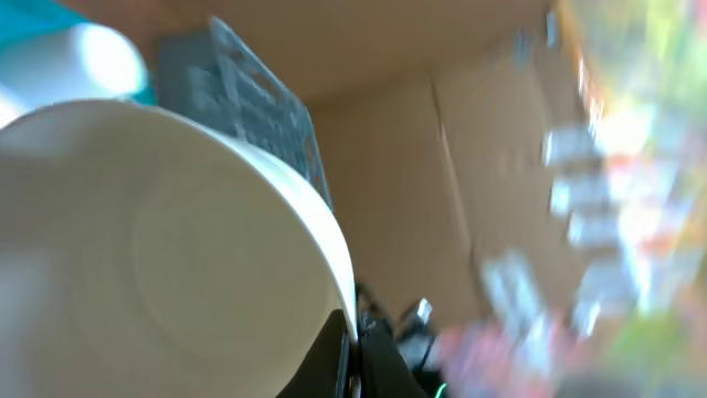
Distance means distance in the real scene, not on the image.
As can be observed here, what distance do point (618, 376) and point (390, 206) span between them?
2.680ft

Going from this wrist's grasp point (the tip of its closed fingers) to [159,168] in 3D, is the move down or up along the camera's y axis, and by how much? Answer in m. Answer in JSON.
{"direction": "up", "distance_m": 0.044}

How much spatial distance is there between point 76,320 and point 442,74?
1111 millimetres

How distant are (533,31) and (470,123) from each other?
324mm

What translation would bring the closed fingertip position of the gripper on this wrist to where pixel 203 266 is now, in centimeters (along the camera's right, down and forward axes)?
(-5.2, -1.0, 3.1)

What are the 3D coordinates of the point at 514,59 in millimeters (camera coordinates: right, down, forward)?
(472, -418, 1055)

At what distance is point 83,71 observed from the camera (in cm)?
27.0

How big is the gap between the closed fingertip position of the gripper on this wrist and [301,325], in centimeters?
3.5

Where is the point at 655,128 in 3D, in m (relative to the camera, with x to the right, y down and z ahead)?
(0.855, -0.203, 1.008)

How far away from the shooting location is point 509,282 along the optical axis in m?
1.039

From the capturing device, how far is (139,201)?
0.397 feet

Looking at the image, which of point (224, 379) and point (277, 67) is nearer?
point (224, 379)

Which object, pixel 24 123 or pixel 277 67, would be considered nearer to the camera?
pixel 24 123

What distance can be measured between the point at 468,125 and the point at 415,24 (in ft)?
1.144

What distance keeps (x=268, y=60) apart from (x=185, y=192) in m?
0.790

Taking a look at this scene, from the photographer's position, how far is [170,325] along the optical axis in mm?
128

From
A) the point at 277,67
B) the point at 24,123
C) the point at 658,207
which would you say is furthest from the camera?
the point at 658,207

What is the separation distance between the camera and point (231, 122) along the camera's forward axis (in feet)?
1.559

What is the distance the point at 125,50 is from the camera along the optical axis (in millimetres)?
310

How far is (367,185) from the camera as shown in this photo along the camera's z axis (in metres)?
1.093

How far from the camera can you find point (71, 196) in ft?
0.358

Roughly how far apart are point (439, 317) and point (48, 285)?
1.064 meters

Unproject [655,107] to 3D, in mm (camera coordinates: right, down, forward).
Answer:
(855, -263, 1007)

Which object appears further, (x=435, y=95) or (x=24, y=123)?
(x=435, y=95)

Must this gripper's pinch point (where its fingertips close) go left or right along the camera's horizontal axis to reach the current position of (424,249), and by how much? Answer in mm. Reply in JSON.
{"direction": "right", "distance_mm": 209}

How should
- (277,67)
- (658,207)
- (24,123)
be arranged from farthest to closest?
1. (658,207)
2. (277,67)
3. (24,123)

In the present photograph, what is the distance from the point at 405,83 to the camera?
1.092 meters
